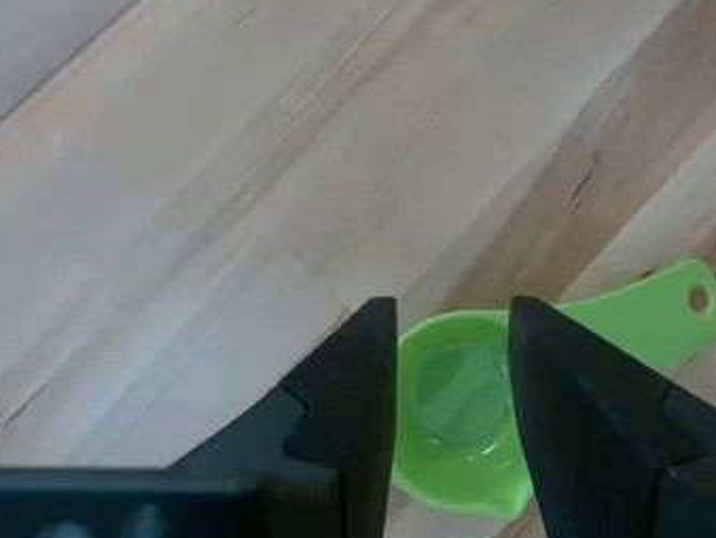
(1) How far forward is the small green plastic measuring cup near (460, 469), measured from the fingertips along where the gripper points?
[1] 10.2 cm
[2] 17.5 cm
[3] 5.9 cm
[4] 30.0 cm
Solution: 1
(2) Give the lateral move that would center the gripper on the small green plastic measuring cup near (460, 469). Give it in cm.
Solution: right 1.3 cm
